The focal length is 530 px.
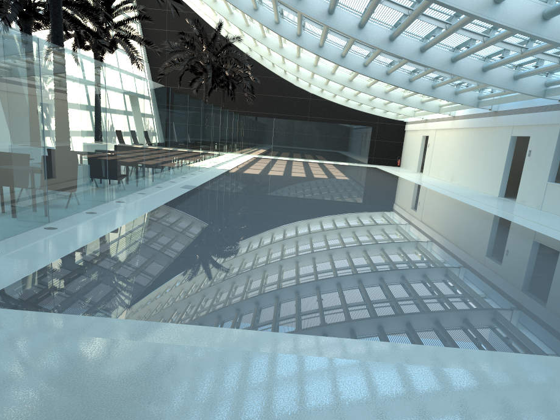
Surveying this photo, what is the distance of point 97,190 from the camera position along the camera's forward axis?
35.3 feet

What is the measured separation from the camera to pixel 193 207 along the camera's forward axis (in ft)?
39.5

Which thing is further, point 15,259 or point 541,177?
point 541,177

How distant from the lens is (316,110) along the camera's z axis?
136 feet

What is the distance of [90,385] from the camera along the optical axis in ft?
10.8

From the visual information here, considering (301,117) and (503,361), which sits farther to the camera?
(301,117)

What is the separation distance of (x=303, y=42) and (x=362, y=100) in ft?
42.1

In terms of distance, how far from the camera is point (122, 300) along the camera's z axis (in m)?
5.22

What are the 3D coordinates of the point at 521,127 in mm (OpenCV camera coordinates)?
(8691, -2873, 20212)

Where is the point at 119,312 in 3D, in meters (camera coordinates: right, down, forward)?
(-1.49, 0.94, 4.86)

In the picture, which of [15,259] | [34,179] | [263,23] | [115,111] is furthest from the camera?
[263,23]

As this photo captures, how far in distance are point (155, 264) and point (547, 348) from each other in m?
4.54

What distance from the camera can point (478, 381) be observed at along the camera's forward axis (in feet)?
12.6

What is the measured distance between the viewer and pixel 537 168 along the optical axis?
60.2ft

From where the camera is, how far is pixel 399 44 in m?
16.8

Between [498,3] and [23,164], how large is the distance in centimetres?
872

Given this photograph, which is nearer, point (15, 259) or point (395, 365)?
point (395, 365)

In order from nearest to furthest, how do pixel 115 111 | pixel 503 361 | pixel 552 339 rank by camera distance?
1. pixel 503 361
2. pixel 552 339
3. pixel 115 111

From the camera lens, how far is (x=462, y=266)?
8.14 metres

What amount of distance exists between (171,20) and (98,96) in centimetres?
3249

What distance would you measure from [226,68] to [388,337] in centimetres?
3369

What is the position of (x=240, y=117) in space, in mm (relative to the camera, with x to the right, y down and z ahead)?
(-2656, -6072, 38148)

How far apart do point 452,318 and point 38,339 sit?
3976mm
